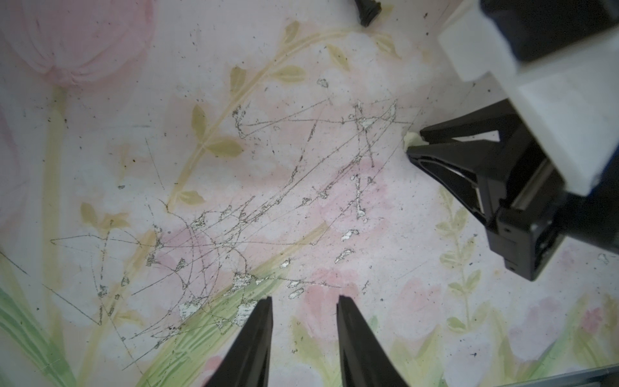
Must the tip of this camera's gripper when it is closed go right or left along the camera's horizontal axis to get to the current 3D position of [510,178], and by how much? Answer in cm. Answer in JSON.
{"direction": "right", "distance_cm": 10.5}

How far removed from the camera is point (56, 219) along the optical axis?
0.578 feet

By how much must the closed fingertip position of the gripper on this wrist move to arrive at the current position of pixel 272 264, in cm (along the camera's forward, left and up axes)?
(10.6, 3.1, -1.6)

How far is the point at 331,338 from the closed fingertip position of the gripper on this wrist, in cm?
15.5

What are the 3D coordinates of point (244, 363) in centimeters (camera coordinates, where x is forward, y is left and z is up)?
(6.2, 1.7, -4.7)

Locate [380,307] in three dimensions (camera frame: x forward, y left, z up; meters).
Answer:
(0.219, -0.076, -0.112)

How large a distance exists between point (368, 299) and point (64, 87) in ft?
1.01

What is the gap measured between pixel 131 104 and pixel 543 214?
267 mm

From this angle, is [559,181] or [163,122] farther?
[163,122]

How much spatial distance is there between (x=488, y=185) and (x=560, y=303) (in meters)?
0.26

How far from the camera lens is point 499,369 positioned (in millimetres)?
246

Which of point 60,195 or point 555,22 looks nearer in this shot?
point 555,22

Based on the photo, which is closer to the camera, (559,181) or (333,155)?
(559,181)

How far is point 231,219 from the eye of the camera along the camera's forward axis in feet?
0.63

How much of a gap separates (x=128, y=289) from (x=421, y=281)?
27.5cm

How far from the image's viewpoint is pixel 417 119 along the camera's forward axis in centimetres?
19.8

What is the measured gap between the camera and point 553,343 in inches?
9.85

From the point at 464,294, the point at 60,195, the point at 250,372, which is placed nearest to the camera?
the point at 250,372

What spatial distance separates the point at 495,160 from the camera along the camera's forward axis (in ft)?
0.38

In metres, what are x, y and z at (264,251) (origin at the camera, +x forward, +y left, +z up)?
(0.199, 0.038, -0.054)

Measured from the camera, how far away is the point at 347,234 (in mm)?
206

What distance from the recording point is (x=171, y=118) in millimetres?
176

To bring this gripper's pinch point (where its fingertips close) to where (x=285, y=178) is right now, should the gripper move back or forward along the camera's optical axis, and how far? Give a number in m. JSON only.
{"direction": "forward", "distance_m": 0.097}

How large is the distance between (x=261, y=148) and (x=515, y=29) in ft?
0.52

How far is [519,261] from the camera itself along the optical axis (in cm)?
12.1

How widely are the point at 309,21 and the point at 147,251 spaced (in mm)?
227

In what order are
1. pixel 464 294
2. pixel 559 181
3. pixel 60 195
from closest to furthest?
pixel 559 181, pixel 60 195, pixel 464 294
